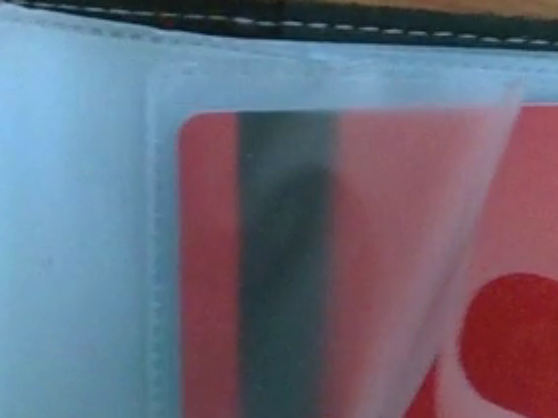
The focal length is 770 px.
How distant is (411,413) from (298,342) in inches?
0.73

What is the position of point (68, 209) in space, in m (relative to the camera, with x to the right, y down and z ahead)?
(-0.024, 0.000, 0.087)

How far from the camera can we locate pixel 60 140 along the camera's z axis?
0.284 ft

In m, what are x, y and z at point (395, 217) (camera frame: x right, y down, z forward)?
(0.014, 0.001, 0.098)

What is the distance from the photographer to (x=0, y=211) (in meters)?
0.086

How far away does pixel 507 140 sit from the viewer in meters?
0.101

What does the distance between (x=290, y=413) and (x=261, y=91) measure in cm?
4.0

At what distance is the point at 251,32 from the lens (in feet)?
0.312

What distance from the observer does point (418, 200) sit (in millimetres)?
98

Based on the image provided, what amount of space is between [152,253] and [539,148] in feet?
0.164

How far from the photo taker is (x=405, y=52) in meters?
0.097

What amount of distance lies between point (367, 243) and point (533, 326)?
26 mm

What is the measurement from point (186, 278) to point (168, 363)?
0.011 metres

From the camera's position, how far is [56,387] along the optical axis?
0.088 meters

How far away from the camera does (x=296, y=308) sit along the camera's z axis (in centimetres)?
9.6

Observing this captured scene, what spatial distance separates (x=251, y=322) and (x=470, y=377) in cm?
3.1

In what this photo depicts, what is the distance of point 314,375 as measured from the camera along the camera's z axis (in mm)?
97

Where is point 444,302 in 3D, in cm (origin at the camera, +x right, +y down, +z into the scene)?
(2.1, 1.2, 10.2)
